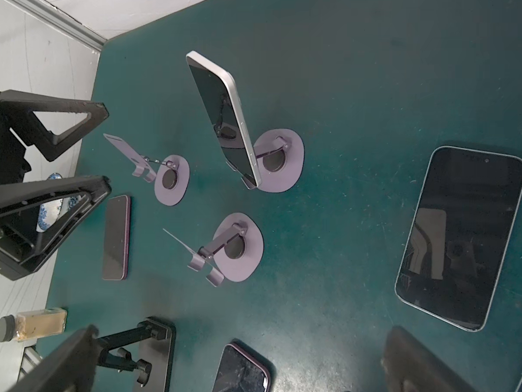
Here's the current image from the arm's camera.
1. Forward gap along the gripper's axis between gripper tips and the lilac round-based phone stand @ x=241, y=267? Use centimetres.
24.8 cm or so.
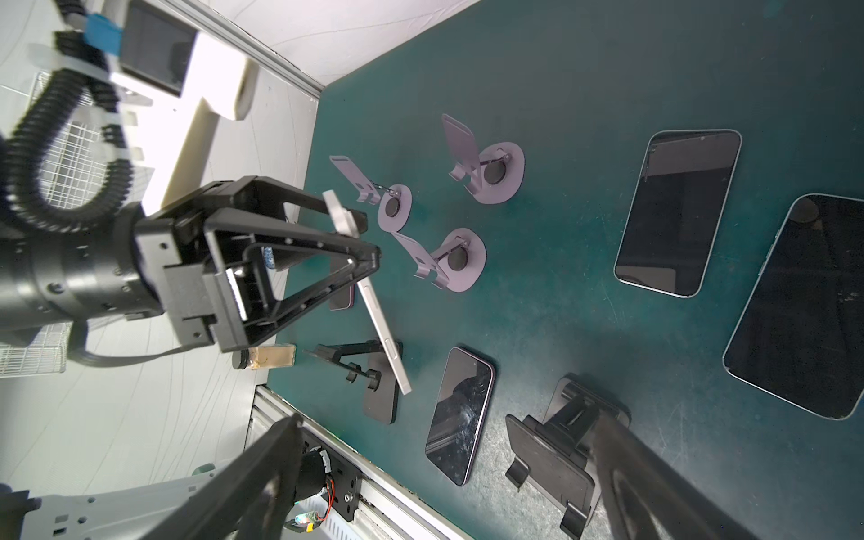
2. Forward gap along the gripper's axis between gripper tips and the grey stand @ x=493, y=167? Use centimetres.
37.4 cm or so.
